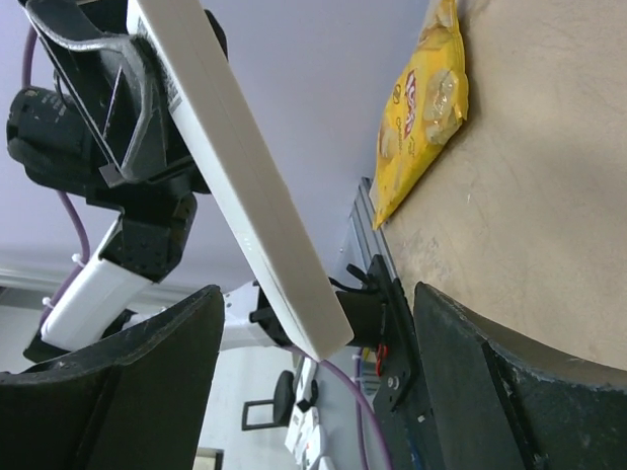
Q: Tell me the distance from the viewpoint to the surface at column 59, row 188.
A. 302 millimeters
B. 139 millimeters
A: A
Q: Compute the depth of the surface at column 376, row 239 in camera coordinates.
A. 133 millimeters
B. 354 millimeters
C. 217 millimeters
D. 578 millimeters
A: D
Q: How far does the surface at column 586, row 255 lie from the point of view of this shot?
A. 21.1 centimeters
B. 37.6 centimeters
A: A
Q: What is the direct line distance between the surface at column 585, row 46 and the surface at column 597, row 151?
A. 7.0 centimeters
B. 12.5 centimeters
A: A
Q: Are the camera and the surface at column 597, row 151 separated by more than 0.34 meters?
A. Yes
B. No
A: B
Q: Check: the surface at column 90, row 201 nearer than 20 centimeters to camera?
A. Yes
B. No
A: B
